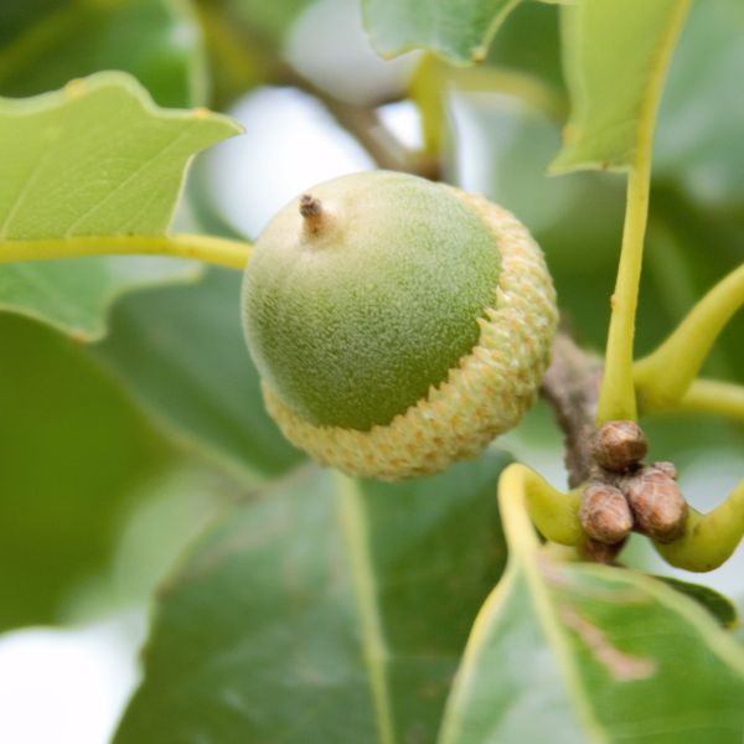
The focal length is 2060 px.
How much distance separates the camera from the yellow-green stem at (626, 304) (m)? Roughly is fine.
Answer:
0.12 meters
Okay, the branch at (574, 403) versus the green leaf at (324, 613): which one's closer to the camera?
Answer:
The branch
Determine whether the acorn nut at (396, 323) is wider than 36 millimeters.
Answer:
No
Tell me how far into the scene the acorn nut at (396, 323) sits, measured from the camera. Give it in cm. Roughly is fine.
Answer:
12 centimeters
